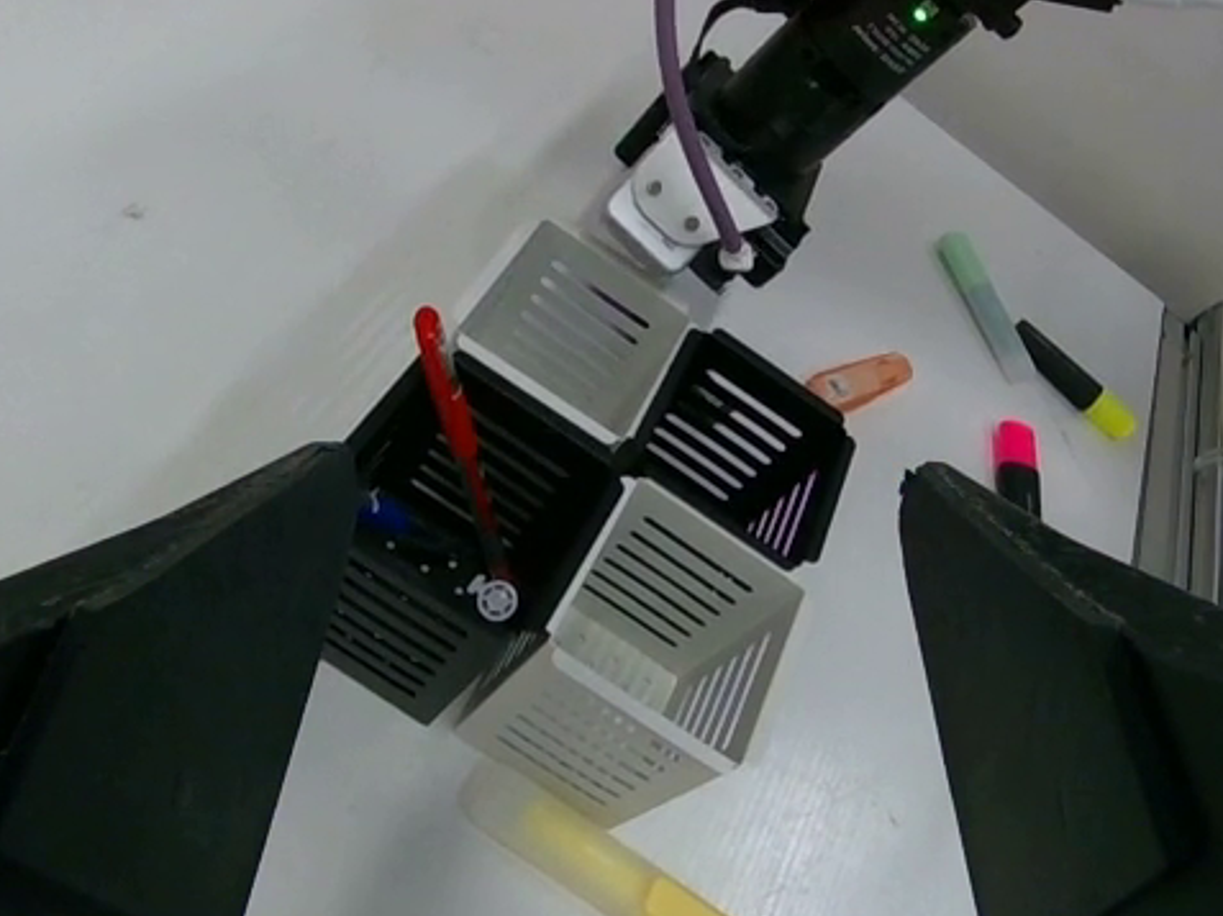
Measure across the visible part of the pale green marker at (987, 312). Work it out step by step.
Physical size ~ 11.5 cm
Edges: (947, 234), (1022, 380)
Size in the image = sqrt((1022 - 947)**2 + (380 - 234)**2) = 164 px
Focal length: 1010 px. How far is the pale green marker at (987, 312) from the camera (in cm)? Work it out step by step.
Distance = focal length * physical size / size in the image = 1010 * 11.5 / 164 = 70.8 cm
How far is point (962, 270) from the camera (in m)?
0.704
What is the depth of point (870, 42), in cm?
40.8
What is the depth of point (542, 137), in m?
0.605
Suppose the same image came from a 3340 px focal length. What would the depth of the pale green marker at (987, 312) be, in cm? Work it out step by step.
Distance = focal length * physical size / size in the image = 3340 * 11.5 / 164 = 234.2 cm
